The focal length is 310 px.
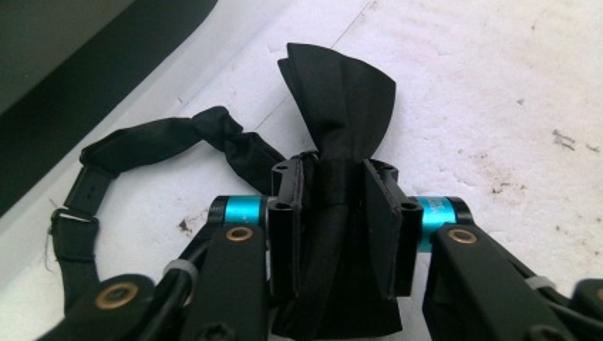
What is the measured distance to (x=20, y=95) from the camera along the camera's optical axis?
109mm

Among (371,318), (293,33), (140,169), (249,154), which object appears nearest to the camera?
(371,318)

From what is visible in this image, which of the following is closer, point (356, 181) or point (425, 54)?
point (356, 181)

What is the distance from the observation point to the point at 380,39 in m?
0.14

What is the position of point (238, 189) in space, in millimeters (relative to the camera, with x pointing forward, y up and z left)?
(108, -7, 22)

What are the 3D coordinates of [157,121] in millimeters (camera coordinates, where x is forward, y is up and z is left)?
(121, 19, 57)

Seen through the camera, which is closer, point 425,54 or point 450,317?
point 450,317

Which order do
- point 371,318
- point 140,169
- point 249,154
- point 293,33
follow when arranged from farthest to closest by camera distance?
point 293,33
point 140,169
point 249,154
point 371,318

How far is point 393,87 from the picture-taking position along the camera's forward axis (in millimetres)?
121

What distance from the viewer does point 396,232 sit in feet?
0.23

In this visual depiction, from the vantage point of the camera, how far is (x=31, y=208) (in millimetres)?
125

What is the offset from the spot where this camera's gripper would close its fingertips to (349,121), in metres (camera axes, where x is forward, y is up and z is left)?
(-0.013, 0.023, -0.006)

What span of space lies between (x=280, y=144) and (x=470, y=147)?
0.07 metres

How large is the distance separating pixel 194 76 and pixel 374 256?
11.6 cm

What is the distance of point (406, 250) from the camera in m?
0.07

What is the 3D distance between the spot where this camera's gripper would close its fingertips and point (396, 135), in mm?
38

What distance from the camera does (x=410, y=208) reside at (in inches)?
2.82

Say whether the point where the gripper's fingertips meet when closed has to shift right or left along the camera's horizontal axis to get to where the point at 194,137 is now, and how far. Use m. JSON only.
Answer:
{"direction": "left", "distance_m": 0.053}

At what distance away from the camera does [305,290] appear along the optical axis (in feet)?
0.27

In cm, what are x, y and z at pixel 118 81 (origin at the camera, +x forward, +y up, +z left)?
(13.6, 3.9, 8.1)

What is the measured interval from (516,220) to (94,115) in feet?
0.57

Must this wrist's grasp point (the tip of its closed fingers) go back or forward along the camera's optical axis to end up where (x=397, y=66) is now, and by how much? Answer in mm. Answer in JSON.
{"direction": "forward", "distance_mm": 25}

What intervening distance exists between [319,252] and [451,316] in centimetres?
3.5

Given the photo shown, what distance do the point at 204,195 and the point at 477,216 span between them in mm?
102

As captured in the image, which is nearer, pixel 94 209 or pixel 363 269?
pixel 363 269

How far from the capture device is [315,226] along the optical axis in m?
0.09
